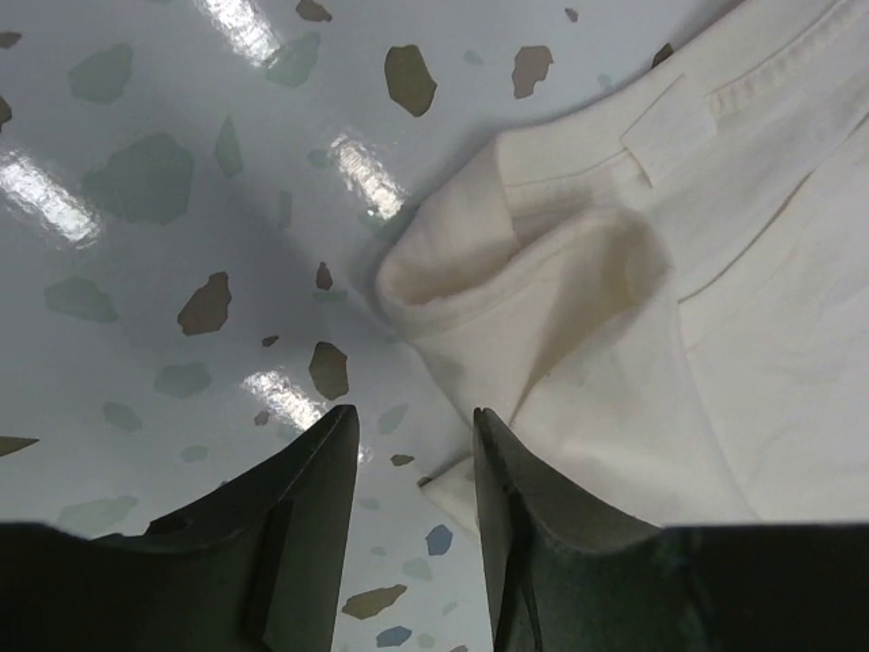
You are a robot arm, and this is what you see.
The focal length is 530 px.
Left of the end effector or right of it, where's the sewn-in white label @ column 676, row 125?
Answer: Right.
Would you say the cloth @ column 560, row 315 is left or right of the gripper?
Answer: Right.
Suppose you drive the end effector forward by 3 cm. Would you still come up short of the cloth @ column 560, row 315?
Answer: Yes.
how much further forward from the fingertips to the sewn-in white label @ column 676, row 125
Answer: 9.2 cm.
